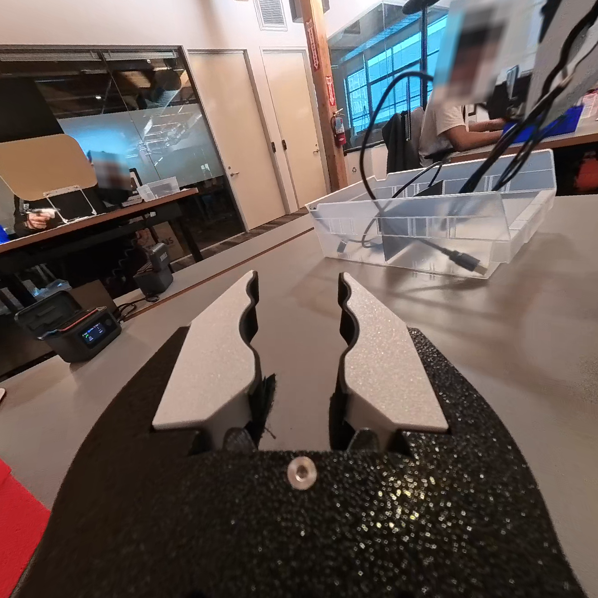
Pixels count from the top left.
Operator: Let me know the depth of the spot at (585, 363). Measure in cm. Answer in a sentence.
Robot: The spot at (585, 363) lies at roughly 18.1 cm from the camera.
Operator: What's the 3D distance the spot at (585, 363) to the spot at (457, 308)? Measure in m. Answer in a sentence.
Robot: The estimated distance from the spot at (457, 308) to the spot at (585, 363) is 0.100 m.
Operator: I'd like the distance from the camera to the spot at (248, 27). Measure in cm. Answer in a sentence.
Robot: In this image, the depth of the spot at (248, 27) is roughly 359.0 cm.
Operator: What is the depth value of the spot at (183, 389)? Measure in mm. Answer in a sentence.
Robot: The camera sees the spot at (183, 389) at a depth of 70 mm.
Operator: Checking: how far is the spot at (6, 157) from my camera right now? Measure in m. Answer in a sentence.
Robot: Looking through the camera, the spot at (6, 157) is about 1.104 m away.
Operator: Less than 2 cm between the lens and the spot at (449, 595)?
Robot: no
